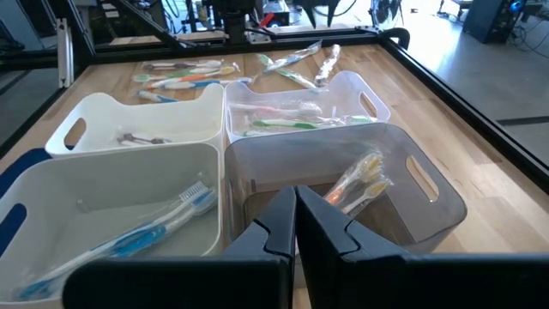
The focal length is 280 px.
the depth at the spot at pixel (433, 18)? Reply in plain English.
The spot at pixel (433, 18) is at a depth of 3463 millimeters.
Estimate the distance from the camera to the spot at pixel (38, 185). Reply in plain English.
The spot at pixel (38, 185) is at a depth of 278 millimeters.
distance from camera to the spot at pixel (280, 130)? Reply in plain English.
From where the picture was taken, the spot at pixel (280, 130) is about 428 millimeters away.
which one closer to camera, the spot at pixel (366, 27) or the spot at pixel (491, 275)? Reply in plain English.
The nearer to the camera, of the spot at pixel (366, 27) and the spot at pixel (491, 275), is the spot at pixel (491, 275).
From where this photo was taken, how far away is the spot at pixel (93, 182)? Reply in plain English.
The spot at pixel (93, 182) is at a depth of 308 millimeters.
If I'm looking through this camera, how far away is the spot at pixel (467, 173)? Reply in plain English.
The spot at pixel (467, 173) is at a depth of 365 millimeters.
